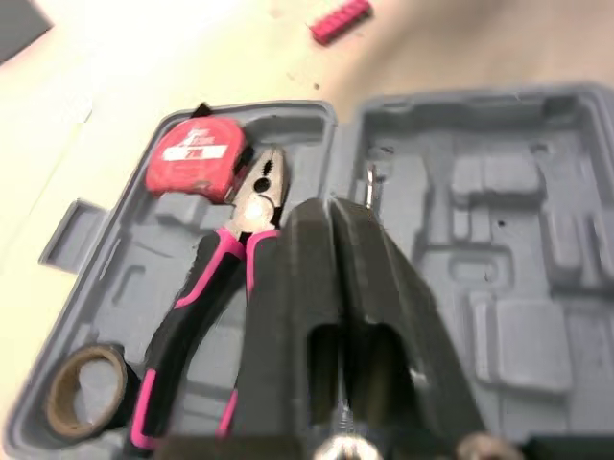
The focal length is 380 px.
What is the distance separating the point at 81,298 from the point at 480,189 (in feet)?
0.670

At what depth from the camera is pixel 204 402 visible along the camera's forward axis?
0.502 ft

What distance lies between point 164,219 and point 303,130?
0.312 feet

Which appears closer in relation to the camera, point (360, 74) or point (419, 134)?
point (419, 134)

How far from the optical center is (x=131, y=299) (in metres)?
0.192

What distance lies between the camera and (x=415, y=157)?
0.603ft

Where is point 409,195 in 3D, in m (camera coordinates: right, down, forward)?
(0.046, -0.016, 0.172)

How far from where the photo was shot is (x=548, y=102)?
168mm

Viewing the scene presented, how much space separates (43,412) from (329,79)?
26.0 centimetres

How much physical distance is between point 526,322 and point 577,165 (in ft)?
0.272

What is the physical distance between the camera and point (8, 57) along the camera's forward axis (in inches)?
16.87

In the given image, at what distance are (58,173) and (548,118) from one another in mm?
338

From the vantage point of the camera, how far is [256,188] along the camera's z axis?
202mm

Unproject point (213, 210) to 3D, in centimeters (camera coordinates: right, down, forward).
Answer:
(-5.1, -1.0, 20.4)

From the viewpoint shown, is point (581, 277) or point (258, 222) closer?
point (581, 277)

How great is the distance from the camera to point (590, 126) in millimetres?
165

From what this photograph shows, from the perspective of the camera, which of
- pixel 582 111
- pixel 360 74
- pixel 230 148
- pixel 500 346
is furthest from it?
pixel 360 74

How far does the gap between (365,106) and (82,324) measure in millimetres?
188

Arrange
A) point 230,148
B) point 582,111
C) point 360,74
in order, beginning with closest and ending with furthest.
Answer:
point 582,111
point 230,148
point 360,74

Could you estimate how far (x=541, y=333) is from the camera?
12.8 cm

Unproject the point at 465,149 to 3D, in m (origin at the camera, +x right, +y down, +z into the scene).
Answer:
(0.078, -0.039, 0.185)

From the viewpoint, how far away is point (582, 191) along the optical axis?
0.156m

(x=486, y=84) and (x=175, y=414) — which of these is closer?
(x=175, y=414)
